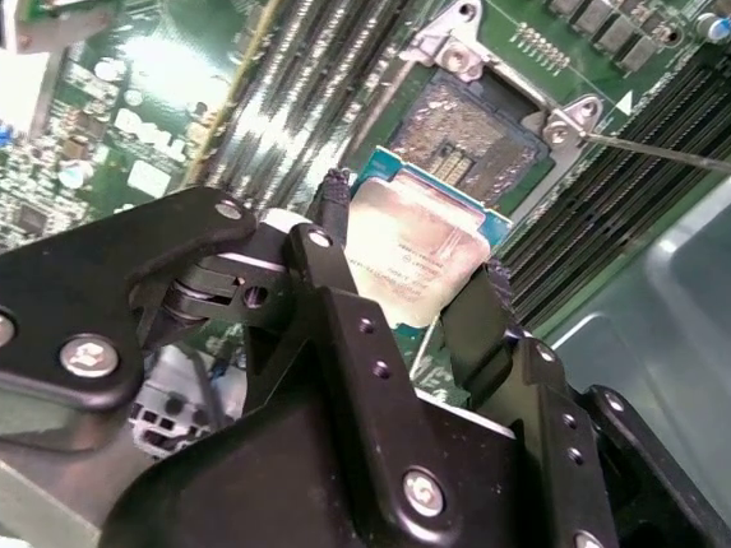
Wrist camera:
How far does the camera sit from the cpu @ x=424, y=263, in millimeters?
148
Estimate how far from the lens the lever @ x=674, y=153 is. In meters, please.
0.143
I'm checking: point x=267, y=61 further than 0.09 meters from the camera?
Yes.
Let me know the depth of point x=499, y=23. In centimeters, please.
16.6
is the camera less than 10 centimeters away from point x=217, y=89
No.
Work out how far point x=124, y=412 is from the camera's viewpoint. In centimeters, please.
6.1
